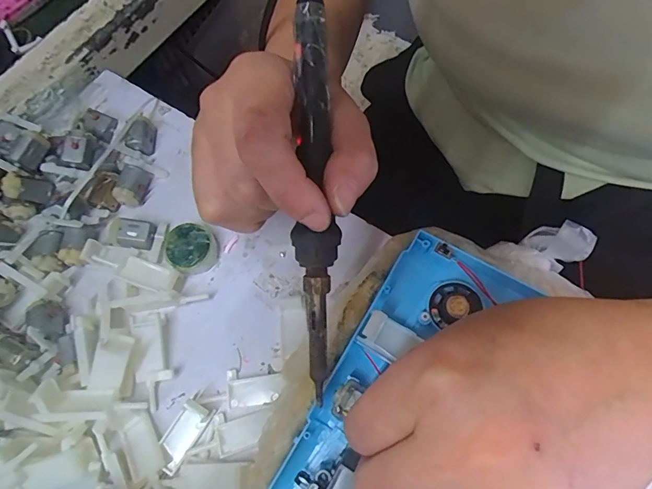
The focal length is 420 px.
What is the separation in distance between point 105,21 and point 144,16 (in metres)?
0.03

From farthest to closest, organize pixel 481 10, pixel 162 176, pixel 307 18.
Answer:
1. pixel 162 176
2. pixel 481 10
3. pixel 307 18

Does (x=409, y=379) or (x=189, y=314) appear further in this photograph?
(x=189, y=314)

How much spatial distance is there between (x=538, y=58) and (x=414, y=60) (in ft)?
0.68

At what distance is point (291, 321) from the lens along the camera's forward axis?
266 mm

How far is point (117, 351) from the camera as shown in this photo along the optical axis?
0.787 ft

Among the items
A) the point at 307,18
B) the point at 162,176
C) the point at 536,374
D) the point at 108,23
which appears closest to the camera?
the point at 536,374

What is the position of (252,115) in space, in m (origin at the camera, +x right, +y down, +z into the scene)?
(-0.028, -0.049, 0.158)

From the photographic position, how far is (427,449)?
13.1 cm

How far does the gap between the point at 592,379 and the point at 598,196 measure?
9.24 inches

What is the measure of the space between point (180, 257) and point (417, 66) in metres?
0.28

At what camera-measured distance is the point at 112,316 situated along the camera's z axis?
263 millimetres

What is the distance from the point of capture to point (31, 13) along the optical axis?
387 millimetres

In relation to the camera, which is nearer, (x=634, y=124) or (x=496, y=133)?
(x=634, y=124)

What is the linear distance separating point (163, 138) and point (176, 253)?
0.11 m

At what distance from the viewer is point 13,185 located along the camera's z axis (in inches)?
10.86

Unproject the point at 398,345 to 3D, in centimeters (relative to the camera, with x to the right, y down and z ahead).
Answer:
(3.9, 5.4, 22.1)

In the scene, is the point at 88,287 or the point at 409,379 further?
the point at 88,287

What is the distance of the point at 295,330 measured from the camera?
0.26 m

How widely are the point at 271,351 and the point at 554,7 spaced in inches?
9.22

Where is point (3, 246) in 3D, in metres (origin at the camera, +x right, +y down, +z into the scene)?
(-0.216, 0.001, 0.278)

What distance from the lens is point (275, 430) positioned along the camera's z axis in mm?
218

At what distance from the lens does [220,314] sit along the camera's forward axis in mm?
275
